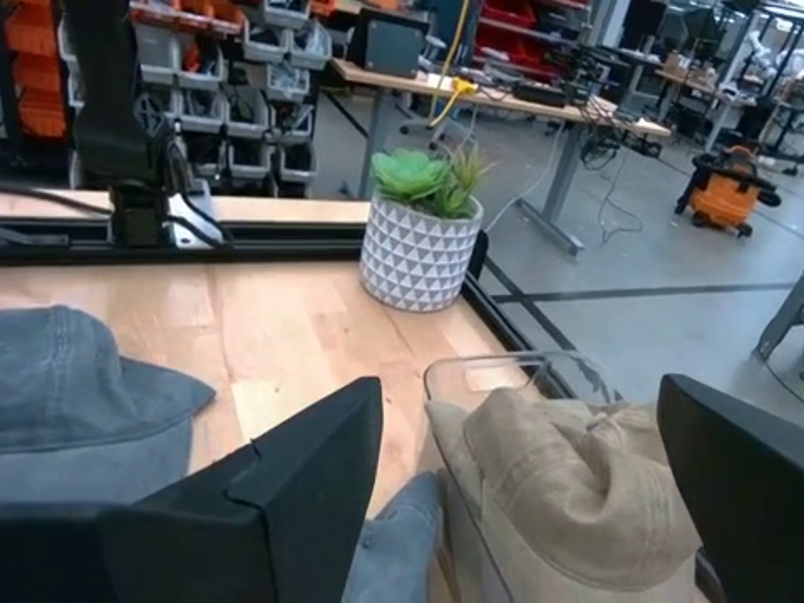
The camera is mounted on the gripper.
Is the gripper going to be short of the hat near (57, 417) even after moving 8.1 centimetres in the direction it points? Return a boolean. true
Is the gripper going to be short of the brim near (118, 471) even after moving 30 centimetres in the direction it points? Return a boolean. false
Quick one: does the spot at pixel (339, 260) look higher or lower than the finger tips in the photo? higher
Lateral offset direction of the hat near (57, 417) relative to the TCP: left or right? left
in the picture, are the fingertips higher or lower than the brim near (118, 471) higher
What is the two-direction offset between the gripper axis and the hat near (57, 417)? left by 27.2 centimetres / down by 13.2 centimetres
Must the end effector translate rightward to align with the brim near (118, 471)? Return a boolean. false
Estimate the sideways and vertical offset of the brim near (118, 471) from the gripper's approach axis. left by 23.3 centimetres / down by 16.5 centimetres
